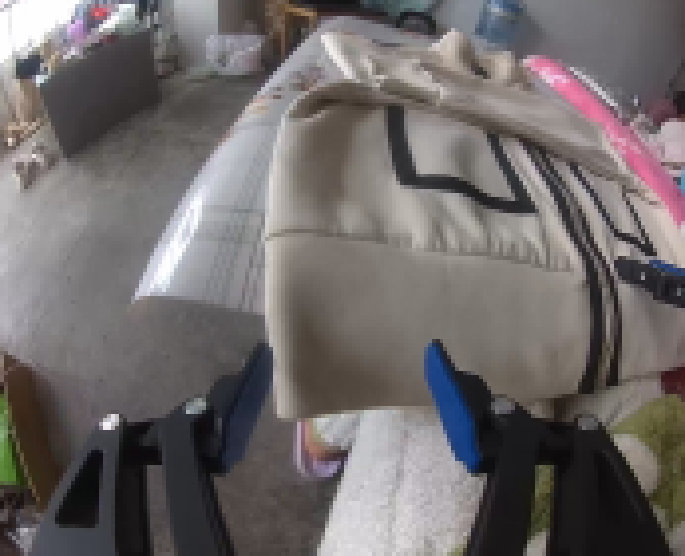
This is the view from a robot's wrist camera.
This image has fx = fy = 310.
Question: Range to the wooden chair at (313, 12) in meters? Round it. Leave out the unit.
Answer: 0.96

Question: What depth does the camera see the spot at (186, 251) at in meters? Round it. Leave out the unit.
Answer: 0.16

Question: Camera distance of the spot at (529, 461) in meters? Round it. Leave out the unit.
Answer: 0.05

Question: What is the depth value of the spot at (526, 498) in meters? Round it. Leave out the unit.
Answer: 0.04

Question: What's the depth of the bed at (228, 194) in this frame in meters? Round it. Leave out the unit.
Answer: 0.18

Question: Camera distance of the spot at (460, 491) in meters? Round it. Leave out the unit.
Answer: 0.14

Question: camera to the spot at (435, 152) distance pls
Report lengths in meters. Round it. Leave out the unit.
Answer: 0.23

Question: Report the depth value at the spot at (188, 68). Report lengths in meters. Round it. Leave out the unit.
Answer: 1.33

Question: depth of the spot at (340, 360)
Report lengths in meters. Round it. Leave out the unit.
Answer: 0.14

